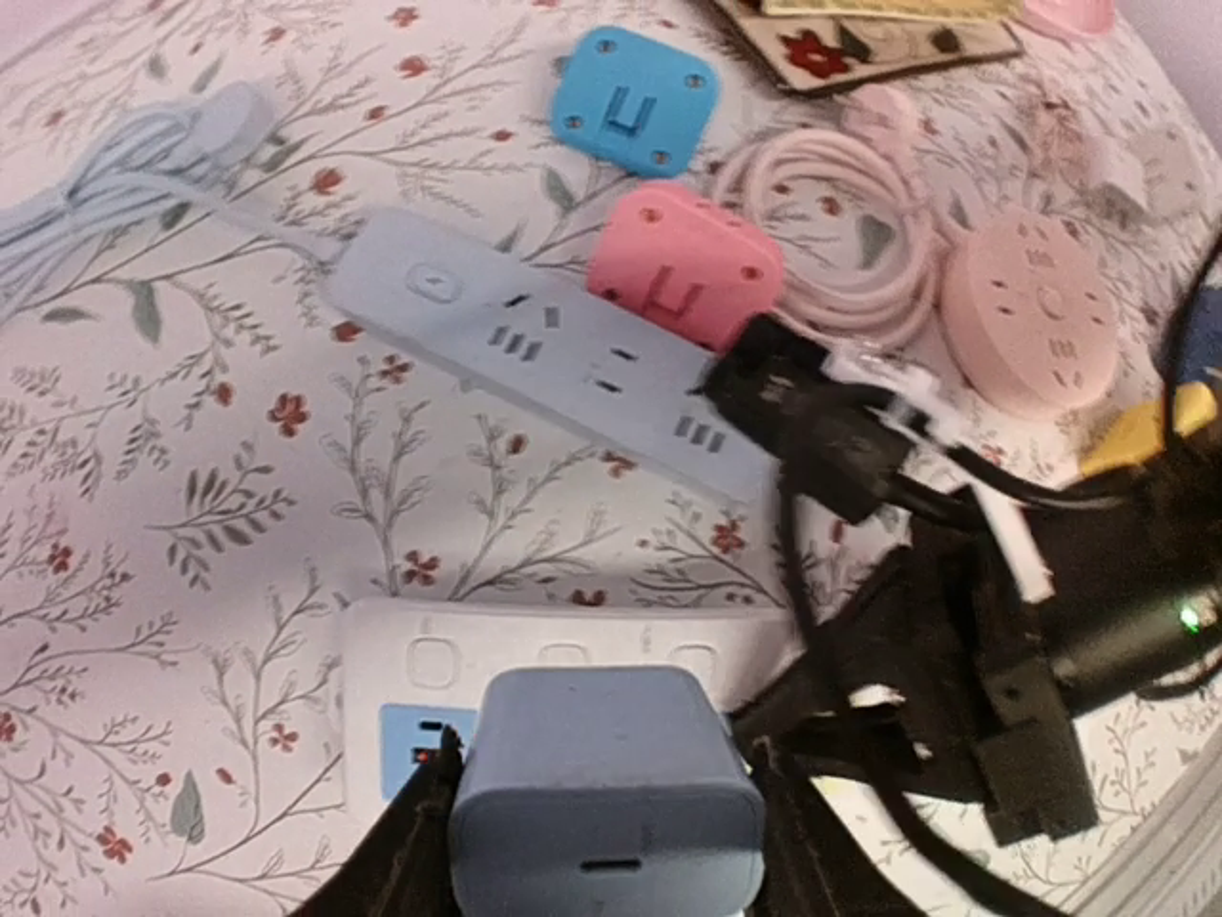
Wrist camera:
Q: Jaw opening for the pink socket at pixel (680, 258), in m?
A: Around 0.065 m
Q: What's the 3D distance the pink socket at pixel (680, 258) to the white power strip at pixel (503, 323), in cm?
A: Around 6.5 cm
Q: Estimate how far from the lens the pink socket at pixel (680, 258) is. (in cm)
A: Around 21.9 cm
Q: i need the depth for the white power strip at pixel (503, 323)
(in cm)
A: Around 21.9 cm
